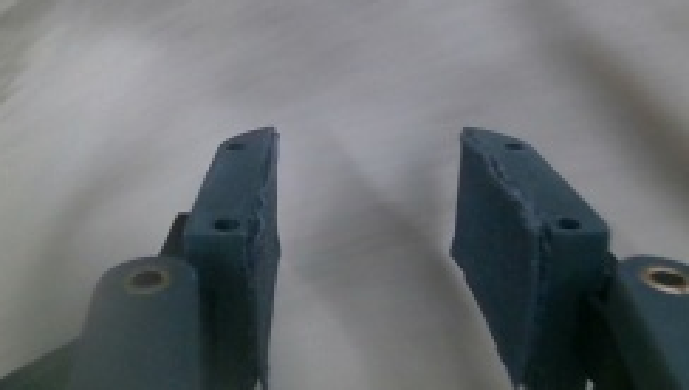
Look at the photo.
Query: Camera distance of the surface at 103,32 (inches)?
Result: ~6.5 in.
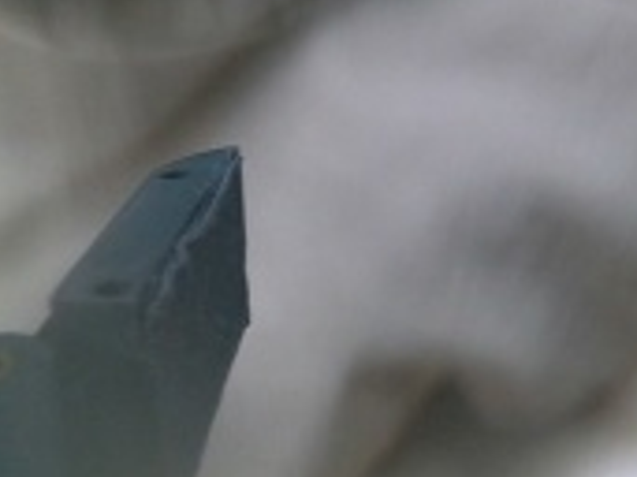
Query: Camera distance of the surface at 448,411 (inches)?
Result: ~7.5 in.
